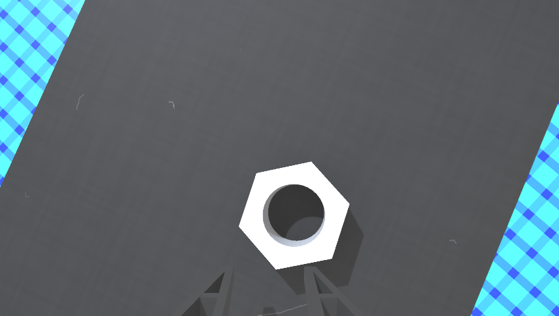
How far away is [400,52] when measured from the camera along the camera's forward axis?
194 millimetres

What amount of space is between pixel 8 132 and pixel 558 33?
0.251 meters

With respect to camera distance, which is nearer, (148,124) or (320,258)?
(320,258)

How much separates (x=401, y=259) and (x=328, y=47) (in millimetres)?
98

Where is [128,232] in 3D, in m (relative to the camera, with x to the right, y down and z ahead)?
(-0.068, 0.033, 0.198)

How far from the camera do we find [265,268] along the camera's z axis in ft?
0.630

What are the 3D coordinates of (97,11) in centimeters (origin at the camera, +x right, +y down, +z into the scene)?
(-8.6, -6.9, 20.7)

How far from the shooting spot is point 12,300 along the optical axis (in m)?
0.200

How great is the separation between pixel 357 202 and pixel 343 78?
0.055m

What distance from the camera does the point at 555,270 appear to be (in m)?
0.183

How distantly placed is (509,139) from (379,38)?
71 millimetres

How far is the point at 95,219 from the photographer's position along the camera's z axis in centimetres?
20.0

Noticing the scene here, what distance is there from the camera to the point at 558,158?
186 millimetres

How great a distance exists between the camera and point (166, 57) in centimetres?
20.2

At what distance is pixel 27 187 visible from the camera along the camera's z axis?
203mm

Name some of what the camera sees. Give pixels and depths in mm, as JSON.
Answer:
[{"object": "nut", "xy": [279, 245], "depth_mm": 172}]

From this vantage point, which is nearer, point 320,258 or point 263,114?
point 320,258
